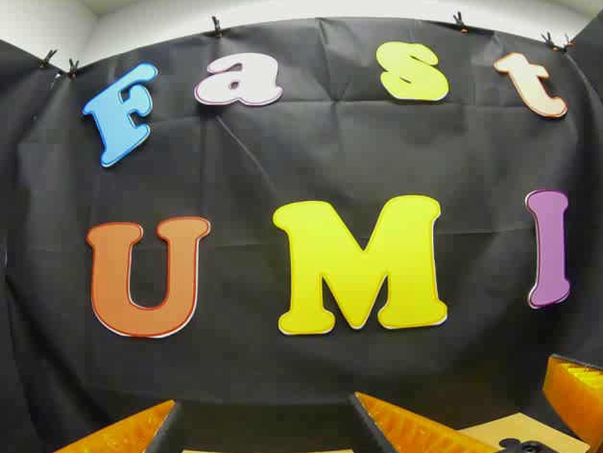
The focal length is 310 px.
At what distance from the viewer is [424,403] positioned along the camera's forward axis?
521 mm

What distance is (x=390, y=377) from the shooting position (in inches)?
20.49

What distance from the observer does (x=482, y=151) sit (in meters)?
0.660

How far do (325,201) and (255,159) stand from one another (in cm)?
16.4

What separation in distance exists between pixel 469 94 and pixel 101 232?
981 mm

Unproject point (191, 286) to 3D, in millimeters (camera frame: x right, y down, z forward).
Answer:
(-200, 122, 523)

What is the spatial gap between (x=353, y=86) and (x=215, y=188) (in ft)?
1.364

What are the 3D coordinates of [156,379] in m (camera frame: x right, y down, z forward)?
(-0.273, 0.329, 0.471)

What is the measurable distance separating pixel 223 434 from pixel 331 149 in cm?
68.1

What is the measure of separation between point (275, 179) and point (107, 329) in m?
0.474

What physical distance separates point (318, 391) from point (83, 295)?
521mm

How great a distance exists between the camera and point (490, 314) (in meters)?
0.583

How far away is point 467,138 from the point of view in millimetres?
658

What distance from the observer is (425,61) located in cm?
68.4

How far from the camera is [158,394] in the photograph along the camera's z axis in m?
0.464

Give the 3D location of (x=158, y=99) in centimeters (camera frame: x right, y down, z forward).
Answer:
(-31.4, -34.8, 60.6)

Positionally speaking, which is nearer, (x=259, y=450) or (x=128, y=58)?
(x=259, y=450)

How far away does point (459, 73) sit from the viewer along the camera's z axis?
69.9 cm

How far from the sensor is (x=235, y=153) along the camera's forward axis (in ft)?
1.921

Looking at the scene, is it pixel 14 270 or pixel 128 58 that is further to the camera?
pixel 128 58
